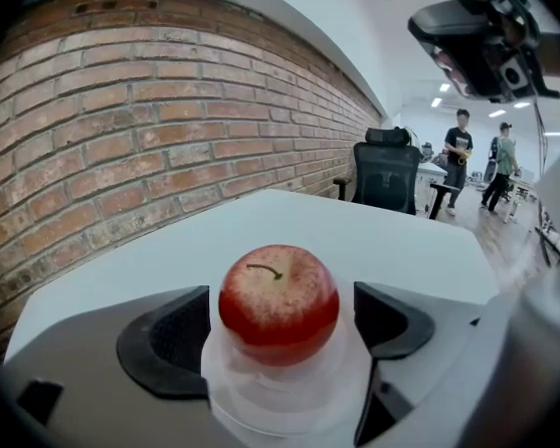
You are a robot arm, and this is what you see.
the point at (164, 216) camera range: 31.5 centimetres
the point at (219, 181) distance to camera: 40.1 centimetres
excess range of the point at (187, 147) relative to the point at (276, 279): 22.0 centimetres
straight-line distance the point at (232, 312) to the point at (276, 279): 3.5 centimetres
estimated 3D distance, the point at (340, 103) to the point at (219, 181): 97.4 centimetres
